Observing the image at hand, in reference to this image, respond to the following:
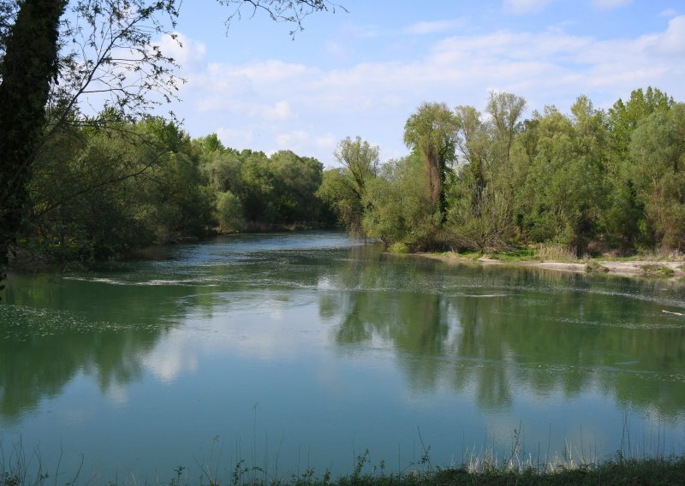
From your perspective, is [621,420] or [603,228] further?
[603,228]

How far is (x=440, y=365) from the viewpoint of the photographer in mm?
12281

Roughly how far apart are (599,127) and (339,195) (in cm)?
1818

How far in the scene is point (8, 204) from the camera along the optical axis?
520cm

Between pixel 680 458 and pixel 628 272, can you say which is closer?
pixel 680 458

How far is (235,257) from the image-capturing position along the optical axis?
3183 cm

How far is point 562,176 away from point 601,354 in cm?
2137

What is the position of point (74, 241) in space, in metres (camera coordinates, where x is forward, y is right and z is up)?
(5.95, -2.60, 0.01)

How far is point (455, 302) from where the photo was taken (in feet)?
64.7

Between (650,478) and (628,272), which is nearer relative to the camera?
(650,478)

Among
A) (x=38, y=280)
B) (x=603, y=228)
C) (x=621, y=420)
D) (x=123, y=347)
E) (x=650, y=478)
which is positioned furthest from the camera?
(x=603, y=228)

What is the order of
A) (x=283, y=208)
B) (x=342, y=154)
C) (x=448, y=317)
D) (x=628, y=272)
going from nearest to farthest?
(x=448, y=317)
(x=628, y=272)
(x=342, y=154)
(x=283, y=208)

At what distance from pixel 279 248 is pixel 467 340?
82.0ft

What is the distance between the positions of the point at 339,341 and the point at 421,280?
11.4 meters

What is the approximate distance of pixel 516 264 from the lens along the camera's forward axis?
32.1 m

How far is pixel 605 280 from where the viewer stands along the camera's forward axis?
87.3 ft

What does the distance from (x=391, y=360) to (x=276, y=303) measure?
6.73 metres

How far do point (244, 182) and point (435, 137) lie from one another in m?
21.7

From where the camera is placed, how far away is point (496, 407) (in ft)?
32.0

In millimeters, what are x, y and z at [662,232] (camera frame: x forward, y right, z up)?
(32750, 17113, 573)

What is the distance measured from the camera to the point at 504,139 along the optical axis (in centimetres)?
3894

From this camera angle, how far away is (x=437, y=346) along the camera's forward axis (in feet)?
45.8

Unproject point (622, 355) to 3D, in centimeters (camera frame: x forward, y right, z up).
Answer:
(1352, 617, -249)
